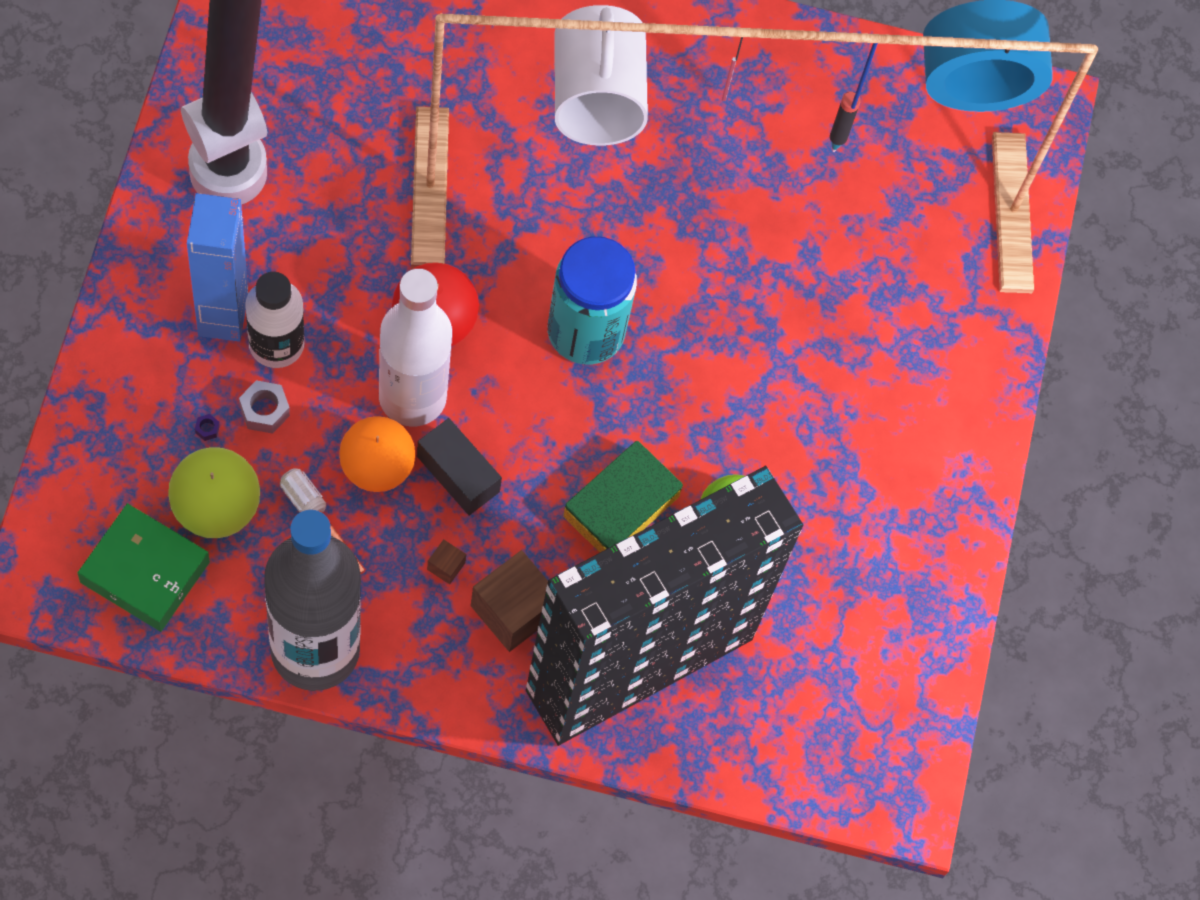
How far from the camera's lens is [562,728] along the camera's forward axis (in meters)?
2.320

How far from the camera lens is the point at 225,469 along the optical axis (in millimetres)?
2363

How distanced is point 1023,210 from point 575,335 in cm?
45.0

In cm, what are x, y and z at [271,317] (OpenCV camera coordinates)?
(-28.0, -11.3, 239.1)

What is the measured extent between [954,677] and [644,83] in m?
0.576

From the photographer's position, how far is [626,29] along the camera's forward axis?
2.274 meters

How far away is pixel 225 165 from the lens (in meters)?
2.481

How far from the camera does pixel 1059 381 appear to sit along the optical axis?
348.6cm

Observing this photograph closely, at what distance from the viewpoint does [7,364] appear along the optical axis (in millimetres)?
3378

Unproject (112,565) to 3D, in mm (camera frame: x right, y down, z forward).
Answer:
(-411, 97, 2367)

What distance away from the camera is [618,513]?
242.1 centimetres

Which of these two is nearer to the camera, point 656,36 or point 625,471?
point 625,471

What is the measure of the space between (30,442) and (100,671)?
2.831 feet

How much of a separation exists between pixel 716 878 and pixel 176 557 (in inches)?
41.66

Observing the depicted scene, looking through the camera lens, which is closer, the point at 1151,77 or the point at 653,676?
the point at 653,676

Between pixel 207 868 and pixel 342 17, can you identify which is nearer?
pixel 342 17

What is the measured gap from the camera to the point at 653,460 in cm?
244.2
